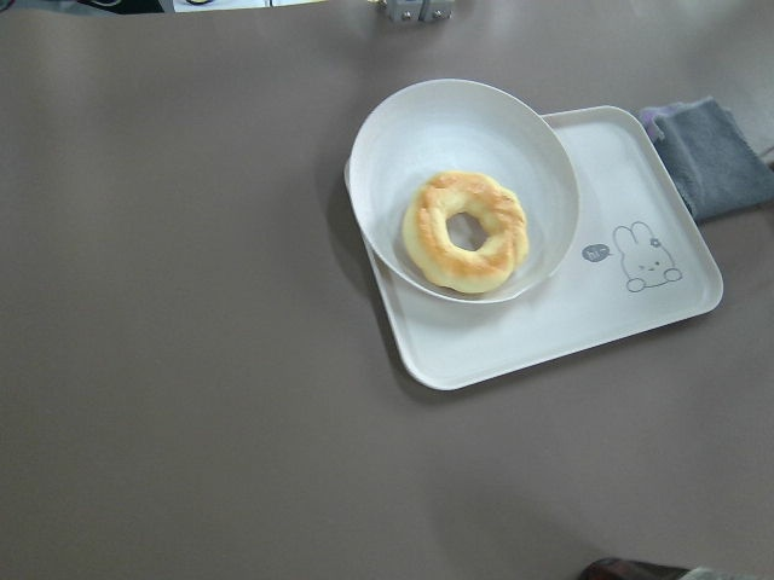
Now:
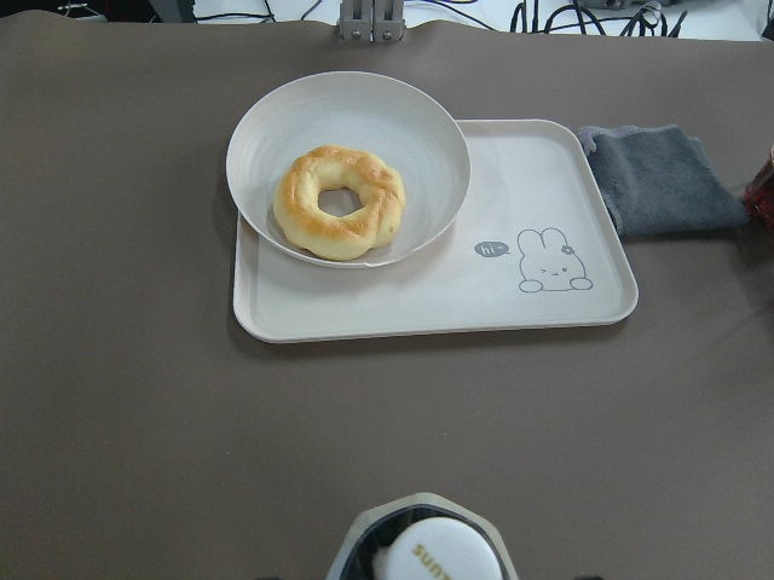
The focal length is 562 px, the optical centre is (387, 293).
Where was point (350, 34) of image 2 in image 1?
[399, 16]
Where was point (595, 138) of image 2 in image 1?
[659, 123]
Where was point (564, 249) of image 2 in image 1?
[652, 242]
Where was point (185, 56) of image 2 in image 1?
[229, 57]
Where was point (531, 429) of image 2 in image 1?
[668, 419]
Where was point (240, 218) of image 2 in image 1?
[375, 263]
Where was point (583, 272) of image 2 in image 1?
[671, 263]
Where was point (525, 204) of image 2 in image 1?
[610, 200]
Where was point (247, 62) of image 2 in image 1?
[299, 59]
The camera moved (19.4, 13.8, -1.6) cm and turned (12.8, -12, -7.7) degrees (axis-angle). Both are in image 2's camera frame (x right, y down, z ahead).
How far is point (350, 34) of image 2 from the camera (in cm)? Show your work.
Match in image 1: (399, 16)
Lens distortion: small
Without the rotation = (399, 16) rotated by (-12.8, 12, 7.7) degrees = (541, 164)
Shift in x = 541 - 350 = 191 px
Pixels from centre = 541 - 387 = 154 px
Depth = (focal length * move right - pixels from centre * move ahead) / shift = (562 * 19.4 - 154 * (-1.6)) / 191 = (10902.8 - (-246.4)) / 191 = 11149.2 / 191 = 58.4 cm
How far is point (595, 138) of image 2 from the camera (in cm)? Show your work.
Match in image 1: (659, 123)
Lens distortion: small
Without the rotation = (659, 123) rotated by (-12.8, 12, 7.7) degrees = (824, 289)
Shift in x = 824 - 595 = 229 px
Pixels from centre = 824 - 387 = 437 px
Depth = (focal length * move right - pixels from centre * move ahead) / shift = (562 * 19.4 - 437 * (-1.6)) / 229 = (10902.8 - (-699.2)) / 229 = 11602 / 229 = 50.7 cm
